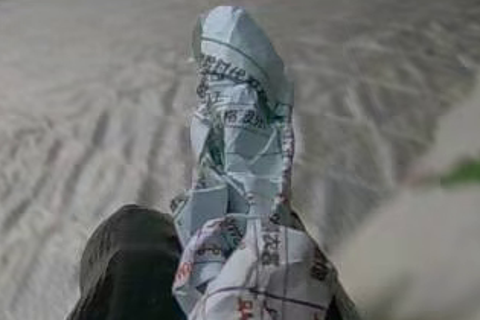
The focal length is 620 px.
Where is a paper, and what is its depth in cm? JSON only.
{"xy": [255, 281], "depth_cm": 6.2}
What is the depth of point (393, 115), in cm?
59.9
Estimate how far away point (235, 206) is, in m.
0.072
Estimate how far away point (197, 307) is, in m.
0.062
